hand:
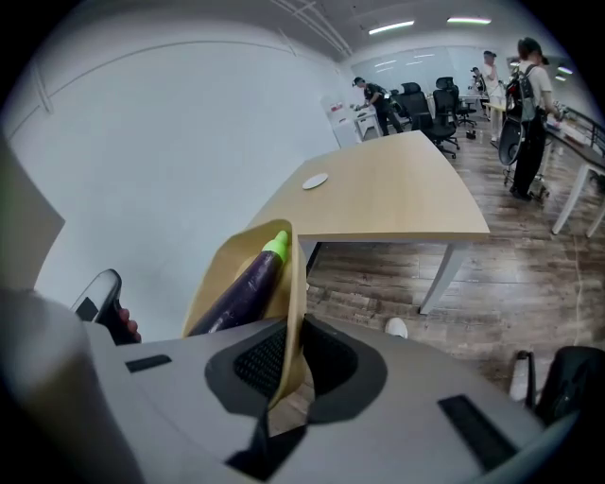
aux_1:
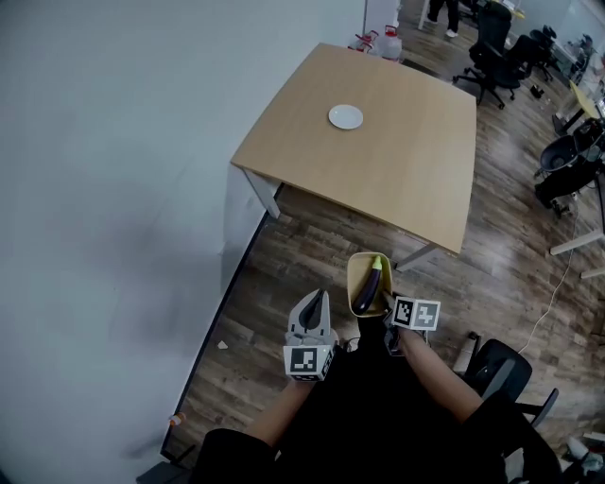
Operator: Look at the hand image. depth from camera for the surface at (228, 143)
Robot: 67.4 cm
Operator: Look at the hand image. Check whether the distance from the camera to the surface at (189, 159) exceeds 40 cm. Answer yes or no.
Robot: Yes
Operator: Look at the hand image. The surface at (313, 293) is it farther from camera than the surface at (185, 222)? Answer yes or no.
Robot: Yes
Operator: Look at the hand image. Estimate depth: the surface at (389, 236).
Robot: 32.9 cm
